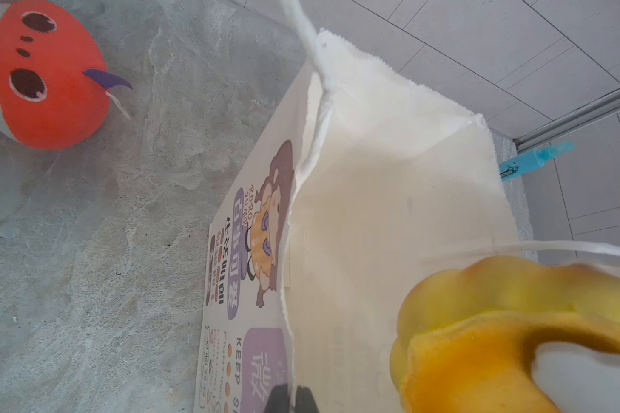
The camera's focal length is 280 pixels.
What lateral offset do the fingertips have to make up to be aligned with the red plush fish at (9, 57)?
left by 0.218 metres
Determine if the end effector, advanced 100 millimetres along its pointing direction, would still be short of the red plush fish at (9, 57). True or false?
true
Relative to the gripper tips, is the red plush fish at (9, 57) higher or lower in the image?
higher
